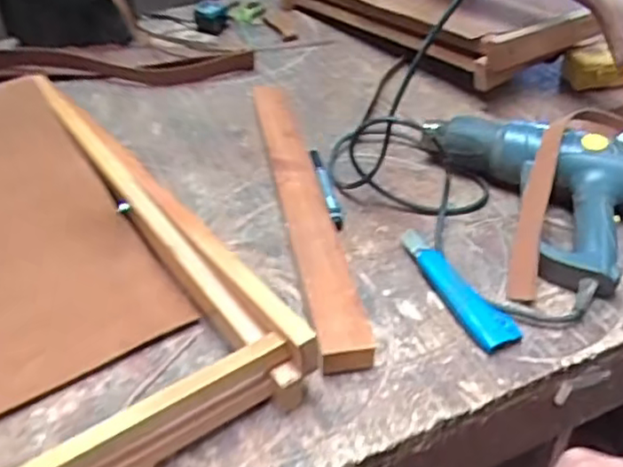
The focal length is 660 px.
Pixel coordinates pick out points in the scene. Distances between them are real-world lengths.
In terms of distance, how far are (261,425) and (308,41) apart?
815 mm

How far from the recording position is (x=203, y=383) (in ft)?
1.656

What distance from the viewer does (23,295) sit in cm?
64.9

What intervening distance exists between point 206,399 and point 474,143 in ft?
1.437

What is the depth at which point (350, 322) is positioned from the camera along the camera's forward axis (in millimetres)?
575

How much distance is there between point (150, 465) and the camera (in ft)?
1.684

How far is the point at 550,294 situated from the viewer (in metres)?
0.641

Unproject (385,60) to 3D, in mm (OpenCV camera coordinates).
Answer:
(113, -264, 1007)

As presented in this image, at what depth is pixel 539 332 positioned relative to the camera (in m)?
0.606

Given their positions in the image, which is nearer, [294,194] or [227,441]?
[227,441]

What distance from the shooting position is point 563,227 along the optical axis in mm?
715

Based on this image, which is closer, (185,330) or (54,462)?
(54,462)

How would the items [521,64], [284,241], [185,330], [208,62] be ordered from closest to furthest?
[185,330], [284,241], [521,64], [208,62]

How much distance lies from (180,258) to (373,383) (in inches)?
8.85

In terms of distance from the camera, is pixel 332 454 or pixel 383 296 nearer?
pixel 332 454

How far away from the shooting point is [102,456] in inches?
18.93

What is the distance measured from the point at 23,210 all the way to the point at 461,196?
19.50 inches

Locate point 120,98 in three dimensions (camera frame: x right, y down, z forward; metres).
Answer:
(-0.295, -0.209, 1.017)

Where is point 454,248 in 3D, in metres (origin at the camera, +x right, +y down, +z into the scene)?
(0.151, 0.015, 0.695)

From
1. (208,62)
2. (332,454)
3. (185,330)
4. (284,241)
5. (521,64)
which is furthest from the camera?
(208,62)

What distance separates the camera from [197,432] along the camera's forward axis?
52.2 cm

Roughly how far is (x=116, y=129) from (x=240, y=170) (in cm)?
25.0

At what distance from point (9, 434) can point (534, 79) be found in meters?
0.816
